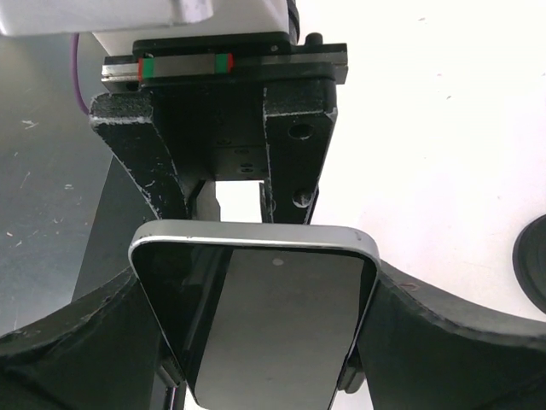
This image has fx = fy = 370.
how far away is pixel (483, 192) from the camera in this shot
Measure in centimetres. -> 39.1 centimetres from the camera.
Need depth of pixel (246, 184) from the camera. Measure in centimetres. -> I'd say 42.9 centimetres.
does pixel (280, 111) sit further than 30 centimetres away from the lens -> No
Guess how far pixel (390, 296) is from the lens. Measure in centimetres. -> Close to 9.7 centimetres.
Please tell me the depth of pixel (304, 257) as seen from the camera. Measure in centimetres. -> 10.4 centimetres, roughly.
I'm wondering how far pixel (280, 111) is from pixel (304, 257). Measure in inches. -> It's about 1.7 inches.
